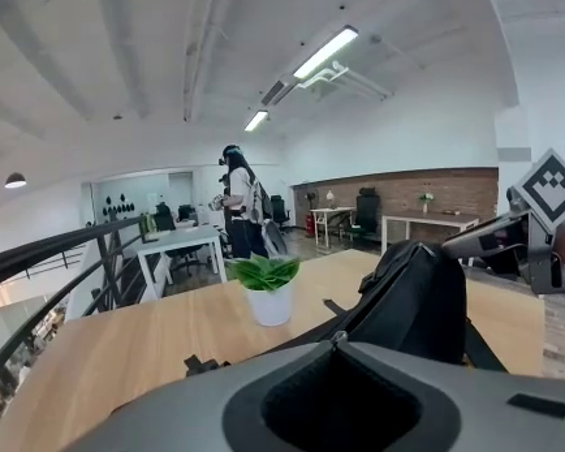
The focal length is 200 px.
Using depth, how far is the surface at <307, 306> from the surface at <359, 193>, in feet?
Answer:
Looks like 11.8 ft.
Quick one: depth of the surface at <340, 137>, in feet?
Answer:
Looks like 13.1 ft.
What's the depth of the surface at <359, 193> in this frame, in feet?
Answer:
Looks like 12.0 ft.
Of the surface at <391, 125> and the surface at <503, 240>, which lies nearer to the camera?
Answer:
Pretty sure it's the surface at <503, 240>.
What's the distance to the surface at <412, 95> from the camera position, in feet?
Answer:
The camera is 7.9 ft from the surface at <412, 95>.
Which object has the greater depth, the surface at <452, 129> or the surface at <307, 306>?
Answer:
Probably the surface at <452, 129>.
